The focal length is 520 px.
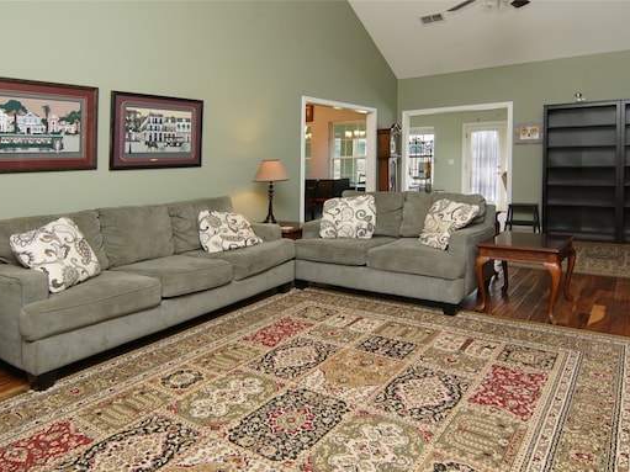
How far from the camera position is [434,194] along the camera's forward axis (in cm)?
483

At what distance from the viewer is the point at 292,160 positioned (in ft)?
20.7

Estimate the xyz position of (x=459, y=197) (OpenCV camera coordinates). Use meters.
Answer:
(1.31, -0.35, 4.64)

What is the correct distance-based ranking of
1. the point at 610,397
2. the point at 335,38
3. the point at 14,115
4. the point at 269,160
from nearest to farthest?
the point at 610,397 → the point at 14,115 → the point at 269,160 → the point at 335,38

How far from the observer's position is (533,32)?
704 centimetres

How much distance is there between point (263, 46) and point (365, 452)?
4.73 m

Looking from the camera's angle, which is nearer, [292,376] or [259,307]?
[292,376]

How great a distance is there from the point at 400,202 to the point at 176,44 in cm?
249

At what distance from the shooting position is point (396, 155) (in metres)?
8.17

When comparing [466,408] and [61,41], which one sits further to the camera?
[61,41]

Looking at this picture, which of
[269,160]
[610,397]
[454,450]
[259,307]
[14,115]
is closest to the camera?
[454,450]

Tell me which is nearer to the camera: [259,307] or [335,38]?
[259,307]

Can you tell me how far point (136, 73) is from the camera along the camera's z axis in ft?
14.2

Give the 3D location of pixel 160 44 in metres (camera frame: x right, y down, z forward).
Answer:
(-1.33, -1.65, 4.52)

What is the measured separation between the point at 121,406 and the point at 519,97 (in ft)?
24.0

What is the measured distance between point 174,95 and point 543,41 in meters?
5.35

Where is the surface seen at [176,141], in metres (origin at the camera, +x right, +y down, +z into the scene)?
(-1.25, -0.86, 4.75)

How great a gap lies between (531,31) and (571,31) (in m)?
0.50

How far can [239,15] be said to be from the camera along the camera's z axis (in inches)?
209

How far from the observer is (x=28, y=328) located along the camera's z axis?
2.64m

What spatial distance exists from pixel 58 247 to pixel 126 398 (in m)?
1.08

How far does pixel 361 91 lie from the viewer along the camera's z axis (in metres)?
7.75

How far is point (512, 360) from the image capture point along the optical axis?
118 inches
